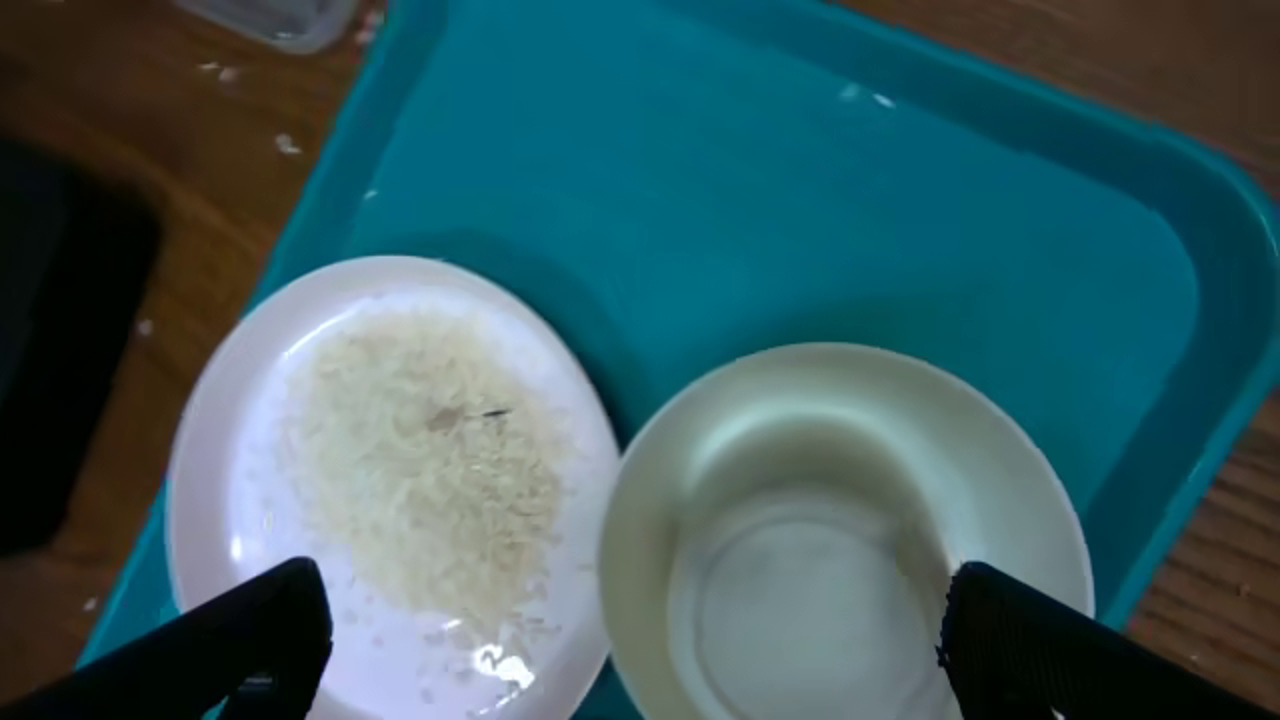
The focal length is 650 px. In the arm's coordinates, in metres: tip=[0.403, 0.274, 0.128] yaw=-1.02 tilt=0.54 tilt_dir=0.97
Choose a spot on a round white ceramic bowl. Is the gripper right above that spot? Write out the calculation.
Round white ceramic bowl: at (829, 477)
Spot straight below the gripper: (709, 504)
Offset right in the image ≈ 0.032 m
Offset up in the image ≈ 0.008 m
Image right, in the arm's axes = (cos(yaw), sin(yaw)) = (cos(-1.02), sin(-1.02)) = (0.523, -0.852)
Image up, in the arm's axes = (-sin(yaw), cos(yaw)) = (0.852, 0.523)
Move = offset right × image right + offset up × image up = 0.032 × (0.523, -0.852) + 0.008 × (0.852, 0.523) = (0.024, -0.023) m
New position = tip + move = (0.403, 0.274) + (0.024, -0.023) = (0.427, 0.251) m
Distance to move = √(0.024² + (-0.023)²) = 0.033 m
Lined up (within 0.02 m)? 0.033 ≥ 0.02, so no
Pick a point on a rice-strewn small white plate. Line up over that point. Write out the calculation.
Rice-strewn small white plate: at (397, 677)
Spot straight below the gripper: (709, 504)
Offset right in the image ≈ -0.121 m
Offset up in the image ≈ -0.075 m
Image right, in the arm's axes = (cos(yaw), sin(yaw)) = (cos(-1.02), sin(-1.02)) = (0.523, -0.852)
Image up, in the arm's axes = (-sin(yaw), cos(yaw)) = (0.852, 0.523)
Move = offset right × image right + offset up × image up = -0.121 × (0.523, -0.852) + (-0.075) × (0.852, 0.523) = (-0.127, 0.064) m
New position = tip + move = (0.403, 0.274) + (-0.127, 0.064) = (0.276, 0.338) m
Distance to move = √((-0.127)² + 0.064²) = 0.142 m
Lined up before the move (within 0.02 m)? 0.142 ≥ 0.02, so no
